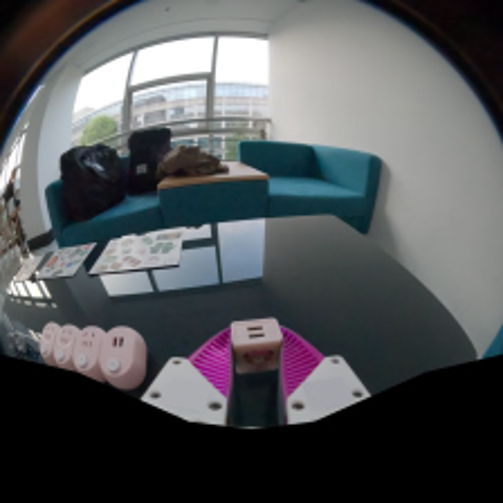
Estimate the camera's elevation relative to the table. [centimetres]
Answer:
19.4
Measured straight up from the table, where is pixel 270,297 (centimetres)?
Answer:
0.0
